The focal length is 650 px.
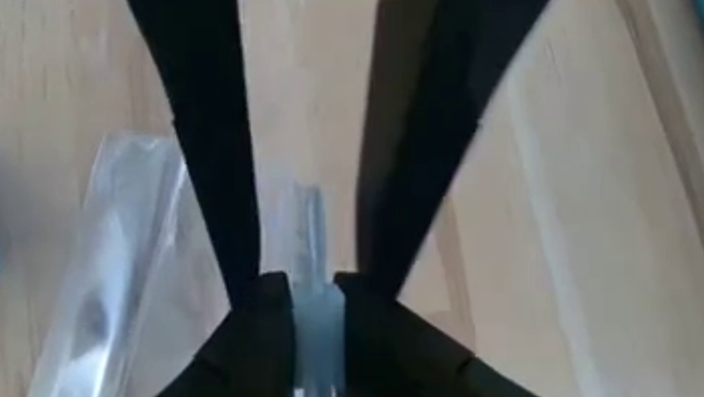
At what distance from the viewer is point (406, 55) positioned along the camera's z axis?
103 millimetres

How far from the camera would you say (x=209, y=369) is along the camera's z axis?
2.73 inches

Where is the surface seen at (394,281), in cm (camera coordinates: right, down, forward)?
(0.6, 1.4, 10.9)

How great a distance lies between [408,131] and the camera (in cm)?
9.9

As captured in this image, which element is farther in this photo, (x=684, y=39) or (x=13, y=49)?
(x=684, y=39)

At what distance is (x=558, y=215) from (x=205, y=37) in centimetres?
22.1

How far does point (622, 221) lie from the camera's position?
288 millimetres

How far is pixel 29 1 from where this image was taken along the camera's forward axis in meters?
0.233

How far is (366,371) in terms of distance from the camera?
0.084 meters

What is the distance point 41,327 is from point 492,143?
7.41 inches

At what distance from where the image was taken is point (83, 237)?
0.706 ft

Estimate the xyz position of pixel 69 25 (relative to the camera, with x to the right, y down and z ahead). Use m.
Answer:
(-0.108, -0.067, 0.235)

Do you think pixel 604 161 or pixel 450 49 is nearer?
pixel 450 49

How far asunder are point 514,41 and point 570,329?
194 millimetres

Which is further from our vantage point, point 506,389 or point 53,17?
point 53,17

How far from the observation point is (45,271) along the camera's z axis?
0.208 metres

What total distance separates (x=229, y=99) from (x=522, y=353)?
198 millimetres

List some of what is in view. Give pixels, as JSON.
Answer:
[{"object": "clear plastic bag", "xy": [307, 315]}]
